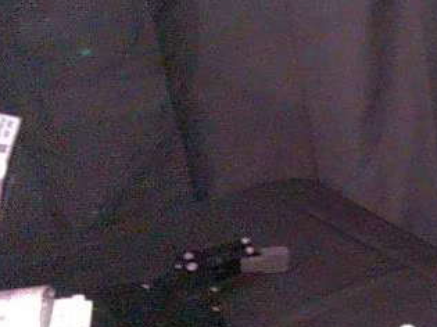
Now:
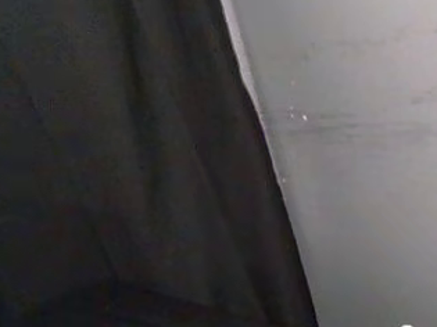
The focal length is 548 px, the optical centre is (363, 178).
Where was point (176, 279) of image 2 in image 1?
[373, 194]
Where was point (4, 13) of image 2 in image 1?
out of view
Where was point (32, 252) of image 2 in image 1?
[250, 132]
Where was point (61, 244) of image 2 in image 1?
[276, 131]
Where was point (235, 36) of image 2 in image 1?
out of view
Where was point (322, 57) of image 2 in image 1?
out of view
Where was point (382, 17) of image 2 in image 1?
out of view
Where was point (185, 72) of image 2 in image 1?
out of view
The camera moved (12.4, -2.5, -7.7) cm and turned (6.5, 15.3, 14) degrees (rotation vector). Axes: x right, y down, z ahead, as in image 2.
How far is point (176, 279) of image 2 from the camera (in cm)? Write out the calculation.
Match in image 1: (373, 194)
Lens distortion: small
Corrected for the turn = (373, 194) rotated by (-6.5, -15.3, -14) degrees = (236, 273)
Disparity in x = 236 - 176 = 60 px
Pixels from centre = 236 - 363 = -127 px
Depth = (focal length · move right - pixels from centre · move ahead) / disparity = (548 · 12.4 - (-127) · (-7.7)) / 60 = (6795.2 - 977.9) / 60 = 5817.3 / 60 = 97.0 cm
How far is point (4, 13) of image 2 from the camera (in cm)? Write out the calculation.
Match in image 1: out of view, so can't triangulate
Depth ≈ 75.7 cm
